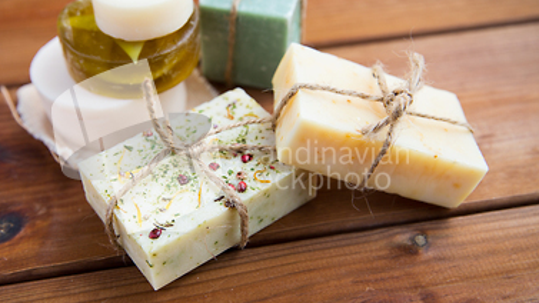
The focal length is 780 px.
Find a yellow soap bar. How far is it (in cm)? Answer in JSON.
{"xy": [353, 153], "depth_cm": 26.0}
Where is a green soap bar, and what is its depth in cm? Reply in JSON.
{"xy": [252, 22], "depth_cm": 29.9}
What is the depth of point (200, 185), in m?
0.261
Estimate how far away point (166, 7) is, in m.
0.266
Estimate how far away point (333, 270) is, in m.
0.264
